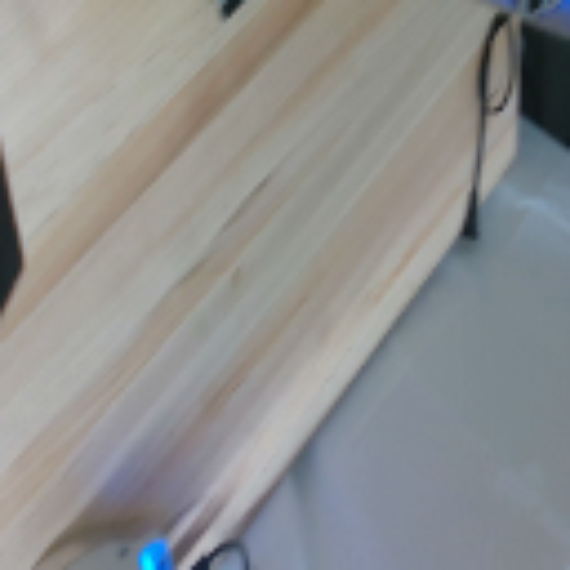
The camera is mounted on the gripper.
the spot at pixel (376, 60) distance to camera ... 56.7 centimeters.
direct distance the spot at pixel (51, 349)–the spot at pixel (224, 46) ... 22.9 centimeters.
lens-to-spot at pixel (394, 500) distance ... 67.5 centimeters.
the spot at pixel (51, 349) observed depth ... 44.1 centimeters.
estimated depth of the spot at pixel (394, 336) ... 76.2 centimeters.
